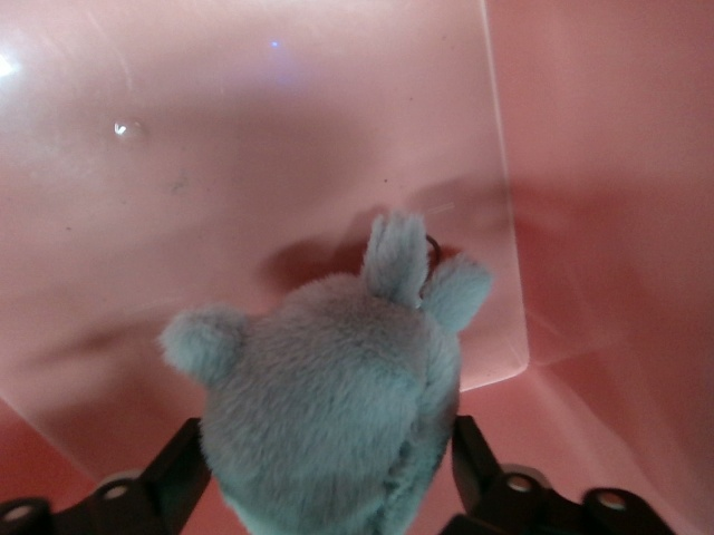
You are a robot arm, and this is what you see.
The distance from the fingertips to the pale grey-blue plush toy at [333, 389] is 2.2 inches.
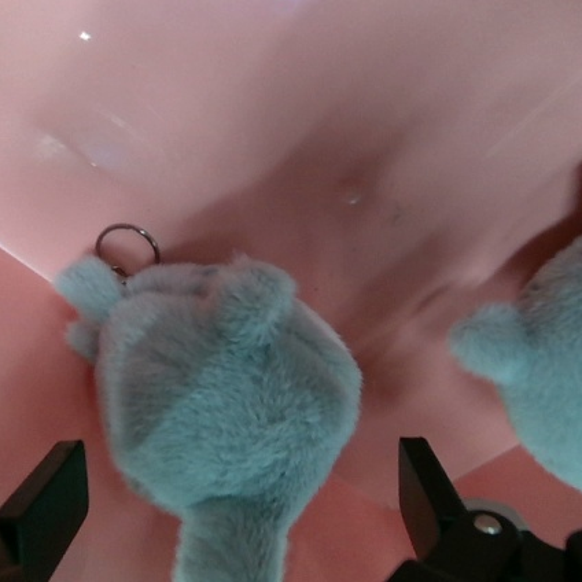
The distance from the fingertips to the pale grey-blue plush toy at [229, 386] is 1.3 inches.
